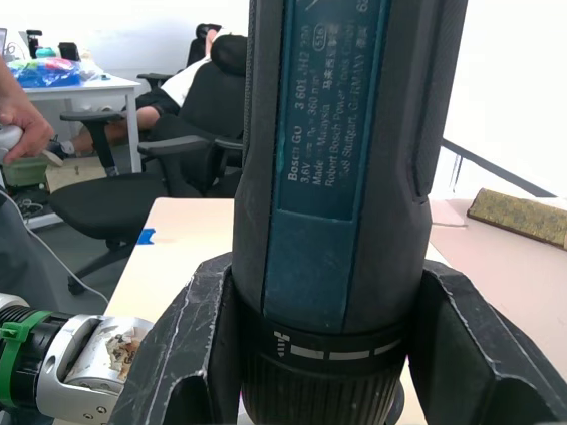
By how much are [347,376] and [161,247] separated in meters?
0.44

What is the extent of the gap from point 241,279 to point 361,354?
26 mm

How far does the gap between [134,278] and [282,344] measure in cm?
38.7

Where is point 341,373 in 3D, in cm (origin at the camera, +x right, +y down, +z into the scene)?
(1.1, 2.9, 7.0)

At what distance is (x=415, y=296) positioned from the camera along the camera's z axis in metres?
0.07

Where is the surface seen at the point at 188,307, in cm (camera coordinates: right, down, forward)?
(-1.6, 1.6, 6.6)

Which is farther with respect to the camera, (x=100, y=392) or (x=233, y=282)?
(x=100, y=392)

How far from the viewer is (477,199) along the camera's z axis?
620 mm

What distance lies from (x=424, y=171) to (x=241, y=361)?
0.167 feet

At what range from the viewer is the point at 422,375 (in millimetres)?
75

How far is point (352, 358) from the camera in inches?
2.74

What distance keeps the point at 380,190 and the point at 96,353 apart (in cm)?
21.3

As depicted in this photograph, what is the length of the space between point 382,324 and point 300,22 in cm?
5.1

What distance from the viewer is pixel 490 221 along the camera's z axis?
60.0 cm

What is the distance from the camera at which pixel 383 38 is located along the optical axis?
0.184 feet

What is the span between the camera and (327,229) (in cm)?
6.3

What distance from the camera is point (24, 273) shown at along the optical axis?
0.75 m

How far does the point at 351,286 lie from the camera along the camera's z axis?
0.212 feet

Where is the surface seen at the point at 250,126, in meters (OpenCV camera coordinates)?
(-0.005, -0.014, 0.066)

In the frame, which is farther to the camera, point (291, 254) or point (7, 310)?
point (7, 310)

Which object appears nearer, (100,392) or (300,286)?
(300,286)
